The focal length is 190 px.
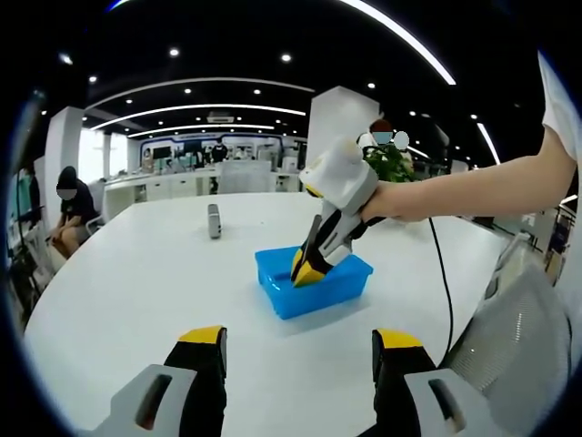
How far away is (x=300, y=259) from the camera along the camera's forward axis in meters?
0.273

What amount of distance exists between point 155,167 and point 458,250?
5.942 meters

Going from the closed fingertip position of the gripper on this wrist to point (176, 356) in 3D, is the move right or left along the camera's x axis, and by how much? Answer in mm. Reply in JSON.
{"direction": "left", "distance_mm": 61}

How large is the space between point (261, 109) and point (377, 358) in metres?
5.492

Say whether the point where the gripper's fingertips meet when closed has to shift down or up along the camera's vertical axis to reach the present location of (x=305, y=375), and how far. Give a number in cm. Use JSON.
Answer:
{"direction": "down", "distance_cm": 9.5}

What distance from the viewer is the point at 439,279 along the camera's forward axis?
0.363 metres

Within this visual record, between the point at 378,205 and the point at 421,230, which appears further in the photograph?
the point at 421,230

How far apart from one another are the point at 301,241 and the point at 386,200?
325 millimetres

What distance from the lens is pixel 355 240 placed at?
0.546 metres

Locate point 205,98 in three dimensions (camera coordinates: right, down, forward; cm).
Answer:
(-224.4, -322.8, 323.7)

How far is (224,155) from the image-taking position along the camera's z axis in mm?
4448

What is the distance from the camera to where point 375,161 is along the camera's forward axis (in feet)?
2.181

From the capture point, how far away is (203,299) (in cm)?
26.4

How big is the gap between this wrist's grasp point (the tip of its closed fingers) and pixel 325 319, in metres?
0.160

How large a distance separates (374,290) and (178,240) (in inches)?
19.16

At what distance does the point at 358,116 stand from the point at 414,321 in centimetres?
343.8

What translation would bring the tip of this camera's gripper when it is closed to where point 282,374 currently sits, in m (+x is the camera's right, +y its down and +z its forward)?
(-0.023, 0.093, 0.054)

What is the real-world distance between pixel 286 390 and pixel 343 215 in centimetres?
21.3

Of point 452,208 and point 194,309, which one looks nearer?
point 452,208

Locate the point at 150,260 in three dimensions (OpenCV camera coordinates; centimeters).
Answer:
(-34.0, 5.7, 33.5)

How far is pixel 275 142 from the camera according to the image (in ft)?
15.203

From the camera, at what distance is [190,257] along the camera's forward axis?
1.239 ft

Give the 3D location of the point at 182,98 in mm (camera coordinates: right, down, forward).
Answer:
(-2724, -3164, 2932)

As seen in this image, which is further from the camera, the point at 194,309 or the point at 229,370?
the point at 194,309

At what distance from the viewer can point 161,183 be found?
2031mm

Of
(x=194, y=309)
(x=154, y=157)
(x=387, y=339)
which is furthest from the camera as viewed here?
(x=154, y=157)

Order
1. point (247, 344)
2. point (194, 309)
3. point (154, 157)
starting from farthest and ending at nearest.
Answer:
point (154, 157) → point (194, 309) → point (247, 344)
